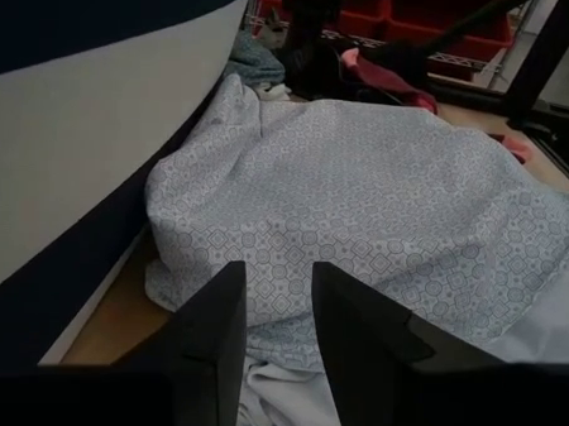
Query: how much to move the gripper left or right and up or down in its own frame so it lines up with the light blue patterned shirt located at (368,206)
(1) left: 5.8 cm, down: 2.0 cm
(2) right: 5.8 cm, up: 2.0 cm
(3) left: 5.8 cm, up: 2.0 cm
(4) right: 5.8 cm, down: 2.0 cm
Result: 4
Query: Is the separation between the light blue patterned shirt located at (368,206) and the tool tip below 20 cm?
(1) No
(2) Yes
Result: 2
